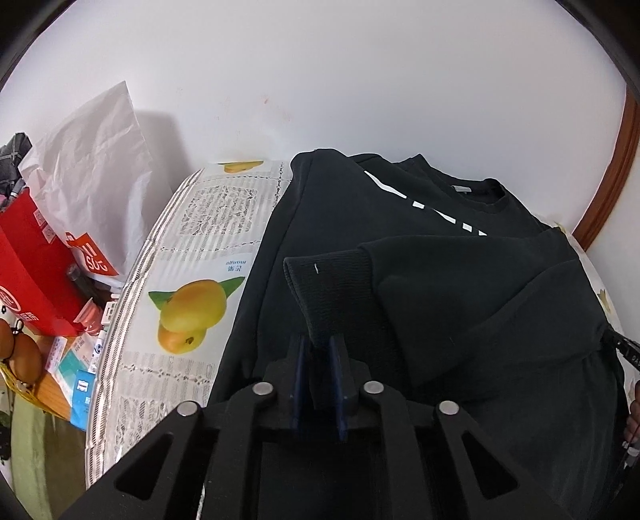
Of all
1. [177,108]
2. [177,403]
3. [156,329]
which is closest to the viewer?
[177,403]

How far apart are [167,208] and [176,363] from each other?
7.80 inches

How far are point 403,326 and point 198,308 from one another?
0.144 m

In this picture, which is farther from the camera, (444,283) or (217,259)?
(217,259)

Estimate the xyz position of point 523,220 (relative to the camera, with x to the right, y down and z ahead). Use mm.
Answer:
(362, -100, 307)

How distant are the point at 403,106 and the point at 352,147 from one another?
0.102 m

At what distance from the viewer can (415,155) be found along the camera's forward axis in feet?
1.085

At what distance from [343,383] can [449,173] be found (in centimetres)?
41.0

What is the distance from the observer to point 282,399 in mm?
76

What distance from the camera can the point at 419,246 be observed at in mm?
175

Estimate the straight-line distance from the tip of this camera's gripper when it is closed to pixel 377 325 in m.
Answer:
0.039

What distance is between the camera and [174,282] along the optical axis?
18.5cm

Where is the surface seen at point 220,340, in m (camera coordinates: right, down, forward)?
(-0.066, 0.043, 0.159)

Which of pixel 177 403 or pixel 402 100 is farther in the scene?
pixel 402 100

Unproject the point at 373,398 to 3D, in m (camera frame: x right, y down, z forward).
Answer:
(0.019, 0.039, 0.072)

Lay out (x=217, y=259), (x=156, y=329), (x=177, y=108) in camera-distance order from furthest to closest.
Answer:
(x=177, y=108) → (x=217, y=259) → (x=156, y=329)

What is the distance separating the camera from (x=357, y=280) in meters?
0.150

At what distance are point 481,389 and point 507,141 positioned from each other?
41.9cm

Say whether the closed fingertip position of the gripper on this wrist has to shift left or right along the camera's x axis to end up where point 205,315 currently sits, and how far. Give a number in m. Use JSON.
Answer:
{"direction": "left", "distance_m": 0.080}

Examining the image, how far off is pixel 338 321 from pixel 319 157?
0.629 ft

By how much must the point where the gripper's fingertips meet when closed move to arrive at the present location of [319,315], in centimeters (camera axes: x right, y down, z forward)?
(0.3, -1.5, 0.1)

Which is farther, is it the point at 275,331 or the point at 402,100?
the point at 402,100

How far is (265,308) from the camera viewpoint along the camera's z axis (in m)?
0.153

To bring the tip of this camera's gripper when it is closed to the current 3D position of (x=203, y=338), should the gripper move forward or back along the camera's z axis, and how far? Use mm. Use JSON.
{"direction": "forward", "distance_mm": 27}

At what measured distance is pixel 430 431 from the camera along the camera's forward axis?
6.2cm

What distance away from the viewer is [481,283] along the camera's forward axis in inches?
6.77

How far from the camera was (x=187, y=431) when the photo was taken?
5.5 centimetres
